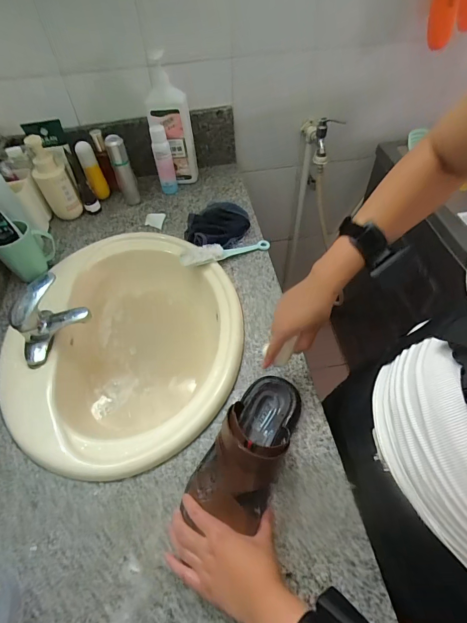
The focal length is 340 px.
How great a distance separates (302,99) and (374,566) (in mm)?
1007

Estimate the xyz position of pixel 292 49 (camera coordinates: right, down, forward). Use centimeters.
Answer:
(14.6, -64.7, 84.2)

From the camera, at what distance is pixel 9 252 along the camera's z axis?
66.8 cm

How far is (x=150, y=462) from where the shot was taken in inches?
20.11

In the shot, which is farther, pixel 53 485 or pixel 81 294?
pixel 81 294

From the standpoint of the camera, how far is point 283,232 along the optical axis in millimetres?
1255

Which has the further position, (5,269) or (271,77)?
(271,77)

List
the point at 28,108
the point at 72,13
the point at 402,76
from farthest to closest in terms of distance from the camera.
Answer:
the point at 402,76 → the point at 28,108 → the point at 72,13

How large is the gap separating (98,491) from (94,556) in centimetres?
7.9

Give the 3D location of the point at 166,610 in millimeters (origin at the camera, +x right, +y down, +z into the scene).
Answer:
(-82, 367, 418)

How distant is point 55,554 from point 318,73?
3.747ft

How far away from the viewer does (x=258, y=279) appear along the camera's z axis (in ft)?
2.38

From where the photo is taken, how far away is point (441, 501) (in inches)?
11.75

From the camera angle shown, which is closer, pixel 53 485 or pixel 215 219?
pixel 53 485

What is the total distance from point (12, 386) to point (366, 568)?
0.61 meters

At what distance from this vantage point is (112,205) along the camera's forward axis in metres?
0.89

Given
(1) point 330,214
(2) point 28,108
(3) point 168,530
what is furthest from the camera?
(1) point 330,214

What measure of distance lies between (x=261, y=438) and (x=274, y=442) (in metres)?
0.02

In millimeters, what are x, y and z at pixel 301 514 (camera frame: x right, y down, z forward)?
(93, 279, 469)

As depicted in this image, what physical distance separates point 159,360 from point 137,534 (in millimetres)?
321

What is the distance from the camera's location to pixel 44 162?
757 millimetres

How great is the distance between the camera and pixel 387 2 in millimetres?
891

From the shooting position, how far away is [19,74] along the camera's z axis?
75.5 centimetres
